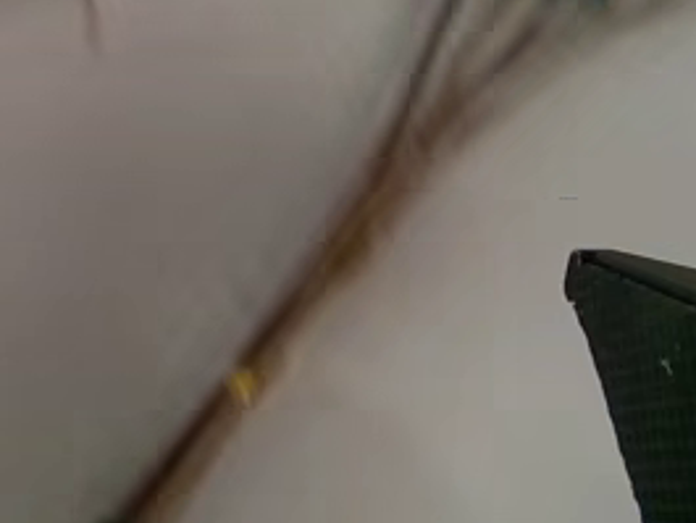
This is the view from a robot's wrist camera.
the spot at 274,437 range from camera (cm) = 17
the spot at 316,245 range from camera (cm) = 18
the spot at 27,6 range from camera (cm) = 20
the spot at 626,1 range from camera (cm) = 21
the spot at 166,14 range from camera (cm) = 20
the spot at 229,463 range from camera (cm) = 17
